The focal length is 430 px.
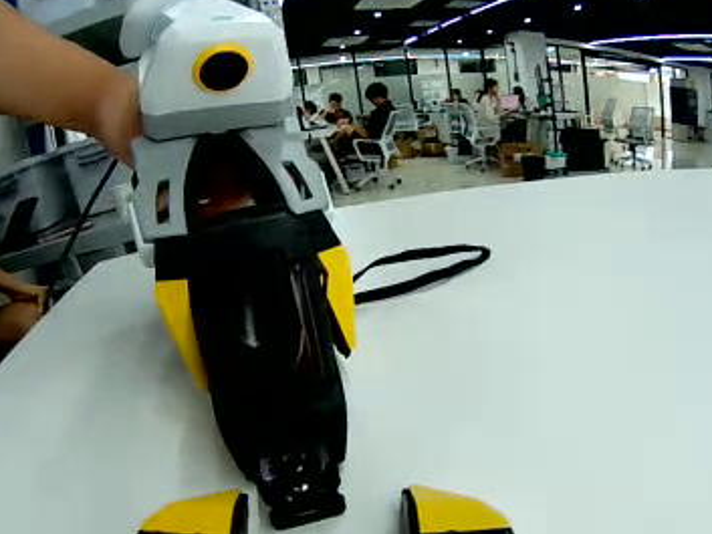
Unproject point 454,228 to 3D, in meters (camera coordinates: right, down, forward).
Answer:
(0.092, -0.036, 0.389)

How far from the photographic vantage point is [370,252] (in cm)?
35.3

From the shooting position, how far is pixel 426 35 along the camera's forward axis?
540.3 cm

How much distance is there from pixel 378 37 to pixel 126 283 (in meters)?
5.994

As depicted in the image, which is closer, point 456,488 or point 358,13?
point 456,488

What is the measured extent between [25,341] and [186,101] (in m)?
0.251

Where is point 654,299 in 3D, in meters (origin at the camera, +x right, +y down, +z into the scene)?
(0.186, 0.017, 0.217)

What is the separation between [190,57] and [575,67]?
6537 millimetres

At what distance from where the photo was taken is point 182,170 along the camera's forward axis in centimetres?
19.3

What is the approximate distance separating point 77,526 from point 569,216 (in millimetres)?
455

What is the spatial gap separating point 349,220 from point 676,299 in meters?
0.331

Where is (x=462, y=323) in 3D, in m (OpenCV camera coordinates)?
(0.058, 0.030, 0.224)

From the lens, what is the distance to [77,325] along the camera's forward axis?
0.282m

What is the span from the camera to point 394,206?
497 millimetres

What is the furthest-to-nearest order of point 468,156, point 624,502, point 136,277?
point 468,156
point 136,277
point 624,502

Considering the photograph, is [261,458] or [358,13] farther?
[358,13]

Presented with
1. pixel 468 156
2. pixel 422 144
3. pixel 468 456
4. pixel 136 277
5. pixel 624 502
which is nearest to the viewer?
pixel 624 502

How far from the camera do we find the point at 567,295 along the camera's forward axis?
0.782ft

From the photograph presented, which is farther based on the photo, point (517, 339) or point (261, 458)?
point (517, 339)

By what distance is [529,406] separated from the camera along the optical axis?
0.154 meters

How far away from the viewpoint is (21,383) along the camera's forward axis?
202 mm

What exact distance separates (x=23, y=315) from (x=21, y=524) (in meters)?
0.809

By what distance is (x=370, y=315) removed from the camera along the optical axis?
0.806ft
